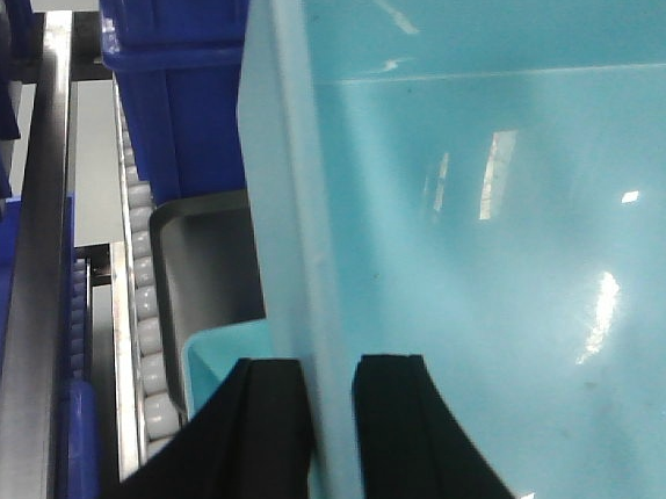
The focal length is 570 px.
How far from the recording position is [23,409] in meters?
0.403

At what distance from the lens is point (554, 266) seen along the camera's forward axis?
22.6cm

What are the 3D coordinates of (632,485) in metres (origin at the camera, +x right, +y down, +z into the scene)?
(0.106, 0.084, 0.210)

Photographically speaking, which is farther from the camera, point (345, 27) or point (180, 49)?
point (180, 49)

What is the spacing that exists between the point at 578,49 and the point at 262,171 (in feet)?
0.482

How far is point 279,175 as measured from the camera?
13.5 cm

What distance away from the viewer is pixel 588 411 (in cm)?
21.4

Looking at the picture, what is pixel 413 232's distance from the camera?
0.748ft

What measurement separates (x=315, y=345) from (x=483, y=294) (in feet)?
0.428

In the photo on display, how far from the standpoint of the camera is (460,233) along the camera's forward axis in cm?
22.9

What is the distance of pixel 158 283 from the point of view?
1.707 feet

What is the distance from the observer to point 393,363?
0.351ft

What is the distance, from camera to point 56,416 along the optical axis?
41.1 centimetres

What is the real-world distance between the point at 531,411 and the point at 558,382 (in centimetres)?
1.5

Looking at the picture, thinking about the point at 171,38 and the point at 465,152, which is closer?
the point at 465,152

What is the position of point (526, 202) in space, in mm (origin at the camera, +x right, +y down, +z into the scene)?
(77, -19, 232)

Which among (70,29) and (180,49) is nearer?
(180,49)

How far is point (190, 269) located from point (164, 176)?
0.357ft

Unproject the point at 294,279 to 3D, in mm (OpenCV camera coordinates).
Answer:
(-9, 7, 132)

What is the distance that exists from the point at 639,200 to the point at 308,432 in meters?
0.189

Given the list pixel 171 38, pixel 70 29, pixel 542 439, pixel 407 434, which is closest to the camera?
pixel 407 434

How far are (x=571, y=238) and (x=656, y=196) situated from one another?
4.0 cm

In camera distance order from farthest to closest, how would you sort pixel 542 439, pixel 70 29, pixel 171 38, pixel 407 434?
pixel 70 29
pixel 171 38
pixel 542 439
pixel 407 434
